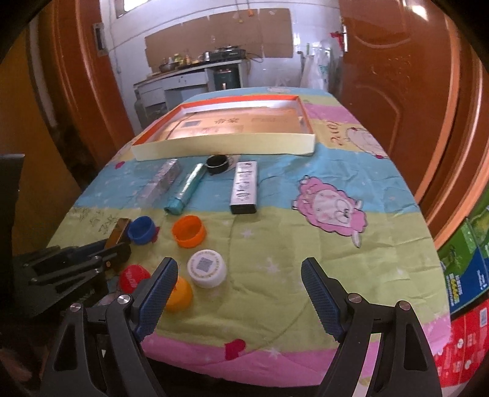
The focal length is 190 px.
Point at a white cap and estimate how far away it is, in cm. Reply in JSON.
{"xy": [206, 266], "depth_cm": 13.7}
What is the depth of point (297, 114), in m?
0.332
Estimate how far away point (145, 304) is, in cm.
6.8
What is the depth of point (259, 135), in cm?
23.5
